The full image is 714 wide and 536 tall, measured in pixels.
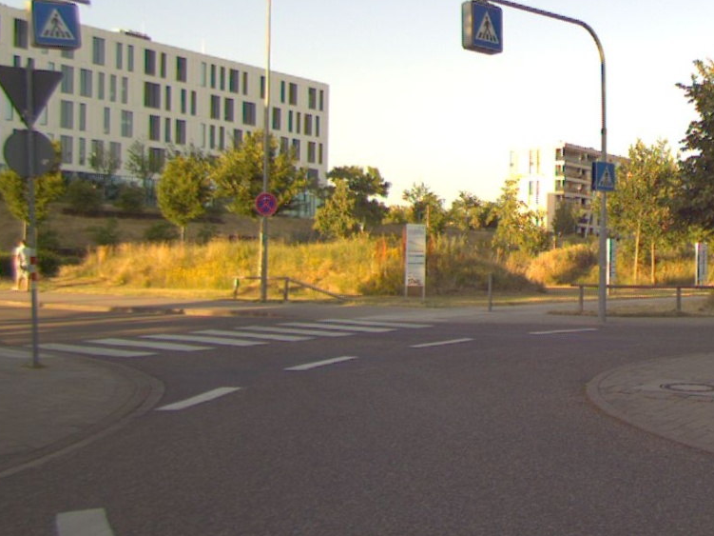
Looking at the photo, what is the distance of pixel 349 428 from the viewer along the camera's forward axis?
8.36 meters

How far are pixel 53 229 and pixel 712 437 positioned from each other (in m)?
67.0

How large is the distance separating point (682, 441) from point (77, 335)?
13.5 metres

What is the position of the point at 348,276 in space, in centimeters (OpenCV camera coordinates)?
(-17, 29, 3296)

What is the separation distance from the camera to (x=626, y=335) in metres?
16.2

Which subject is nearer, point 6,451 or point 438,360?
point 6,451

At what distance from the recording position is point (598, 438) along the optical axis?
747cm

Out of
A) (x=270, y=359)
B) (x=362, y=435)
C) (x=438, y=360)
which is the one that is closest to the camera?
(x=362, y=435)

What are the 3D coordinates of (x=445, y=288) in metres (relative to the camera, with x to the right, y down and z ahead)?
(2.99, 0.67, 31.77)

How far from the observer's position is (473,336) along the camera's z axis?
16.3 meters

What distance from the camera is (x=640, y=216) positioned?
41062mm

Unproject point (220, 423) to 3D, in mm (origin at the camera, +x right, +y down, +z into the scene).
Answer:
(-1181, 1345, 8953)

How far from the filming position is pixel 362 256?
34722 mm

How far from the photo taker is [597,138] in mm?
19445

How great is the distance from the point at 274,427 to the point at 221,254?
31.8 meters

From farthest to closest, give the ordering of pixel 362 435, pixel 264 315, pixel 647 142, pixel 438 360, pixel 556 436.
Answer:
pixel 647 142 > pixel 264 315 > pixel 438 360 > pixel 362 435 > pixel 556 436

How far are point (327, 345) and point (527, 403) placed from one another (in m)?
6.77

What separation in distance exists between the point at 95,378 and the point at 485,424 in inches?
231

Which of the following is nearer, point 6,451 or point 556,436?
point 556,436

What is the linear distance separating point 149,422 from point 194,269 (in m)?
29.2

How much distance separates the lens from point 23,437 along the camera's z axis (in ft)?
28.4

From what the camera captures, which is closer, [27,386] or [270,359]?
[27,386]

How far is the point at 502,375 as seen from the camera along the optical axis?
1142 cm
